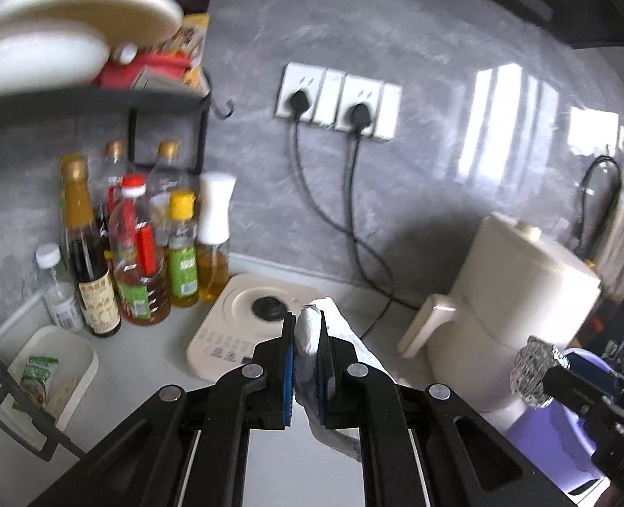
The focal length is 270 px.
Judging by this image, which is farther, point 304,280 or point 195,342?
point 304,280

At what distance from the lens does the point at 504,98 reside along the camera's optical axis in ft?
0.994

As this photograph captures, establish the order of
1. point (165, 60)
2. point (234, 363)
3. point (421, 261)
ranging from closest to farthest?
point (165, 60) < point (234, 363) < point (421, 261)

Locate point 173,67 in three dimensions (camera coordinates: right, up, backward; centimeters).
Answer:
(-15.9, 21.9, -22.3)

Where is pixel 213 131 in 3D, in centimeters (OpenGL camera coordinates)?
(-15.9, 19.8, -38.0)

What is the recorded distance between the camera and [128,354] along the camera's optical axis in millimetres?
282

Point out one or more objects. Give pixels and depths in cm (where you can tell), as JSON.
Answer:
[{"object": "white tray", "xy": [68, 365]}, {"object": "foil ball", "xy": [534, 376]}, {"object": "crumpled white paper wrapper", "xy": [307, 339], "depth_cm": 9.7}]

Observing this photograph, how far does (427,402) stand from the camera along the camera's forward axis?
6.2 centimetres

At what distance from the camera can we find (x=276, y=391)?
0.073 metres

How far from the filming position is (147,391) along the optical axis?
247mm

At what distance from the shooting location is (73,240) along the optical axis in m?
0.222

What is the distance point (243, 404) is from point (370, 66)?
421 millimetres

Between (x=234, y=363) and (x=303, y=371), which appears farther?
(x=234, y=363)

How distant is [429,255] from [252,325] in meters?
0.320

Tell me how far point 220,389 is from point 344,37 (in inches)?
17.18

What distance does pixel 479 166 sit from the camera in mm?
364

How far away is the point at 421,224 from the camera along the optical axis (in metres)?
0.421

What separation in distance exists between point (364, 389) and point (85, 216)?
0.329m
